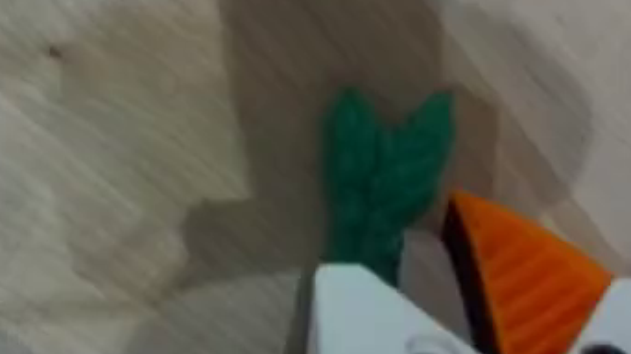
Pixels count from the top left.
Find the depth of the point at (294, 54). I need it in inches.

The point at (294, 54) sits about 6.9 inches away.

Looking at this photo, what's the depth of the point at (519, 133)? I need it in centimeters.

The camera is 20.1 centimeters from the point at (519, 133).

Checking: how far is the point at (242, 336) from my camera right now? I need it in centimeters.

It's roughly 20.2 centimeters from the lens.

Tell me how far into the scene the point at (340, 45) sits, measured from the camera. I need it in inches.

7.0 inches.

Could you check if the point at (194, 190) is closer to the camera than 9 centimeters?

No

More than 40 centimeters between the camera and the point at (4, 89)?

No

